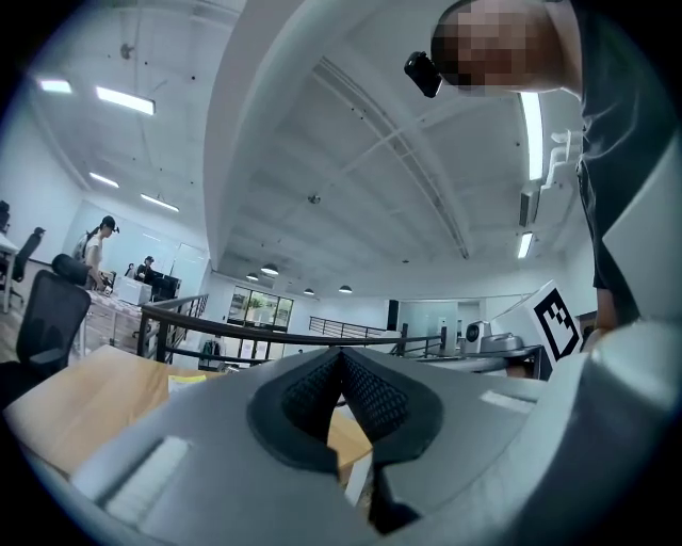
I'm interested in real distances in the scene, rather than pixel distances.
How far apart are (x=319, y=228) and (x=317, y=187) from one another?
160.0 cm

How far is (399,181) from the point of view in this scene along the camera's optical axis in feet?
8.389

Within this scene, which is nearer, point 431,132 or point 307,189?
point 431,132

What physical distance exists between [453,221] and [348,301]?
5.259 metres

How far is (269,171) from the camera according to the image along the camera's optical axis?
270.1 cm

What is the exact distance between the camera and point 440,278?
4753mm

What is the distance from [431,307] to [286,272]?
6393 millimetres

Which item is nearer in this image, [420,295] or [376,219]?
[376,219]

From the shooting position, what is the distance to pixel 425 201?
284.8 cm

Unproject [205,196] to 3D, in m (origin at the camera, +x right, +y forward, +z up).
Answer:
(-1.452, 1.339, 0.778)

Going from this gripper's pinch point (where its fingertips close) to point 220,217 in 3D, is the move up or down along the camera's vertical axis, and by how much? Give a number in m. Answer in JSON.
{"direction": "up", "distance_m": 0.765}

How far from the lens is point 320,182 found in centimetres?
289.2

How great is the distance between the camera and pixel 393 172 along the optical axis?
2.392 metres

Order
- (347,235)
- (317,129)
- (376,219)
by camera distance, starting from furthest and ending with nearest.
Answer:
(347,235)
(376,219)
(317,129)

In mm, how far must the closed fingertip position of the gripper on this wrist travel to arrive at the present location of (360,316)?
6862

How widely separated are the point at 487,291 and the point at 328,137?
18.104 feet

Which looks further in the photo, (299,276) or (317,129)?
(299,276)

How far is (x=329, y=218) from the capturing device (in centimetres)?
398.8

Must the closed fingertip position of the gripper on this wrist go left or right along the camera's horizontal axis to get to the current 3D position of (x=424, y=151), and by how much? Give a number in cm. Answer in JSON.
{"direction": "right", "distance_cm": 111.8}

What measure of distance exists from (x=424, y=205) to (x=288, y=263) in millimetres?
6014

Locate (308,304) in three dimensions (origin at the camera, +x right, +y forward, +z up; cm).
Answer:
(-148.8, 727.7, -163.6)

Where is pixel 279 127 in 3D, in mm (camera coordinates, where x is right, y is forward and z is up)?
(-893, 1826, 2084)

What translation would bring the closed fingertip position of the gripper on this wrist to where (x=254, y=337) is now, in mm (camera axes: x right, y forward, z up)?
(-640, 934, -447)

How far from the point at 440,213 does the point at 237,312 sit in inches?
294.32

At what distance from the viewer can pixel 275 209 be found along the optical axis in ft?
12.778

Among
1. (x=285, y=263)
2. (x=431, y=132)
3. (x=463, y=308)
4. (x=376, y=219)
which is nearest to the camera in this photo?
(x=431, y=132)

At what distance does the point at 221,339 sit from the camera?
5.845m
